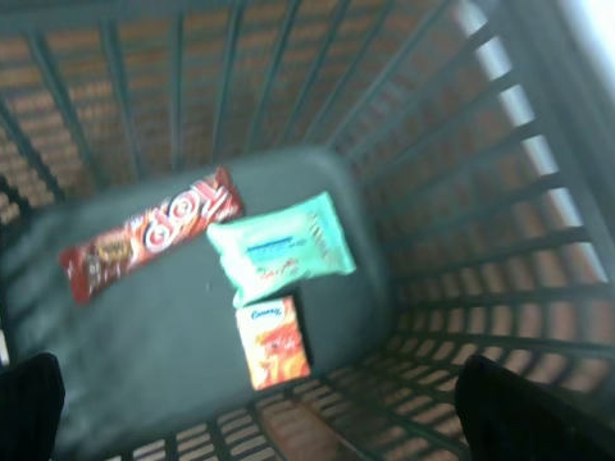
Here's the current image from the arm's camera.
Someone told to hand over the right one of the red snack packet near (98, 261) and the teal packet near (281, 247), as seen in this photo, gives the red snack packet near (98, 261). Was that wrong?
yes
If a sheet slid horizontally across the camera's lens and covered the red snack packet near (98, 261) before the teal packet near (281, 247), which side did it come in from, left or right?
left
